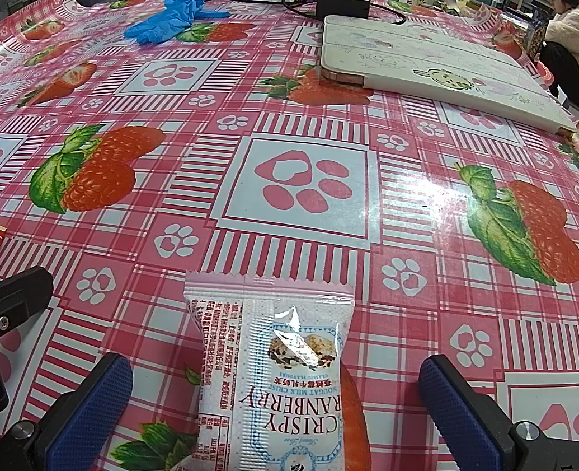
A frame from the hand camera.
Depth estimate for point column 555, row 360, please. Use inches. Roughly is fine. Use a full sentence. The z-distance from the camera to point column 555, row 360 is 4 inches.
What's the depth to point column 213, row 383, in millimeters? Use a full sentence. The depth of point column 213, row 383 is 84 millimeters.
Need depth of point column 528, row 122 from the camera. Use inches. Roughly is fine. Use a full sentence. Point column 528, row 122 sits 9 inches from the camera.
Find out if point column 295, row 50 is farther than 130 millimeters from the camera yes
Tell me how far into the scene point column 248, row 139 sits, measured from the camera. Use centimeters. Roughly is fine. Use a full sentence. The camera sees point column 248, row 139 at a depth of 19 centimeters.
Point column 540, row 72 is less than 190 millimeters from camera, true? no
